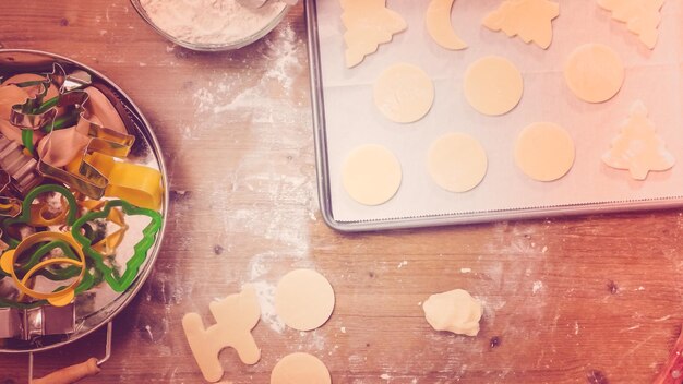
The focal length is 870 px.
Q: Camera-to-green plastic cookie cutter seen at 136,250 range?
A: 83 cm.
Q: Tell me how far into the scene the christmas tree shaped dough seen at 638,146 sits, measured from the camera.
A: 87 cm.
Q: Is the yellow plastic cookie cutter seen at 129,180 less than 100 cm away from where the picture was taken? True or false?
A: True.
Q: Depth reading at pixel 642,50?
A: 89 cm.
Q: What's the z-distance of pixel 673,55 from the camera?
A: 88 cm.
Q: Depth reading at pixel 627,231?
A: 88 cm.
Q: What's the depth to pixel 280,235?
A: 87 cm.
